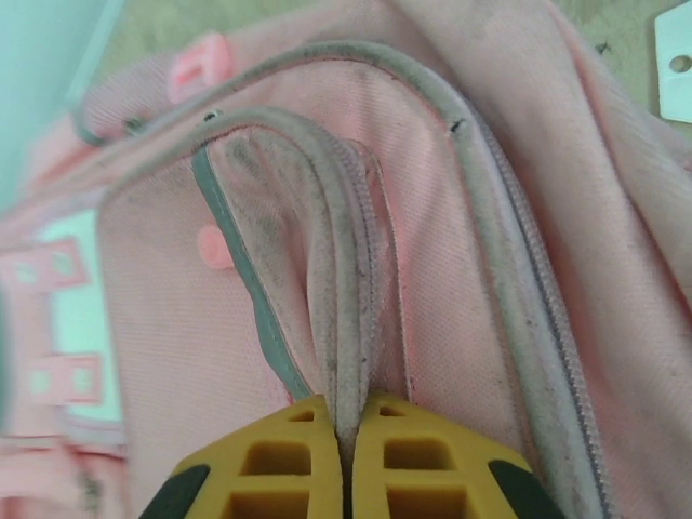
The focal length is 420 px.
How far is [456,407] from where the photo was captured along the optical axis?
0.285 ft

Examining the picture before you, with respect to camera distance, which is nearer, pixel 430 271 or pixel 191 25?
pixel 430 271

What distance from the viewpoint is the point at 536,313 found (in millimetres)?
83

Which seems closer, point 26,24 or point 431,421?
point 431,421

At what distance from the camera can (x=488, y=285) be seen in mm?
85

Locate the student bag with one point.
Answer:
[217, 324]

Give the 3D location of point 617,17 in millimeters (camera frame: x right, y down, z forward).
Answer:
(128, -111, 194)

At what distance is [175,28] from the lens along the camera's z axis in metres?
0.307

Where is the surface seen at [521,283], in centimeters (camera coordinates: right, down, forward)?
(3.5, 0.5, 8.3)

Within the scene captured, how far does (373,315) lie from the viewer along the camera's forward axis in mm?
85

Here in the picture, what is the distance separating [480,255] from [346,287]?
0.029 metres

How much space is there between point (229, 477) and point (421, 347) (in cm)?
4.8

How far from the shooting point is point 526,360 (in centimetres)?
8.0

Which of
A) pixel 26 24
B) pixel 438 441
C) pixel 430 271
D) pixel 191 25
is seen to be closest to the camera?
pixel 438 441

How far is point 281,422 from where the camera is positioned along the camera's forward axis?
0.077 metres

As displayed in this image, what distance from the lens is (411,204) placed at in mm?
95

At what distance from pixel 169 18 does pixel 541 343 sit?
0.344 metres
